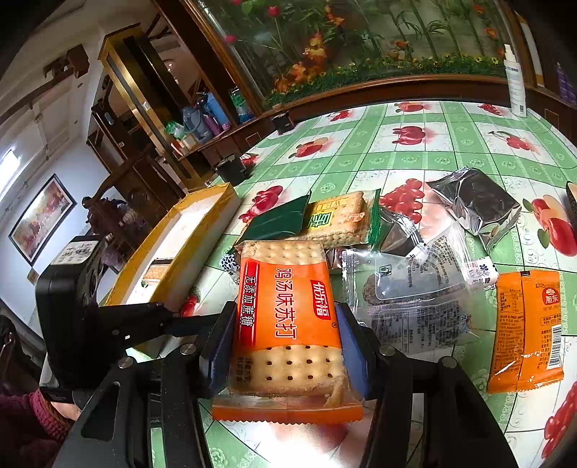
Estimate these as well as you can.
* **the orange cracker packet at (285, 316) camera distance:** 111 millimeters
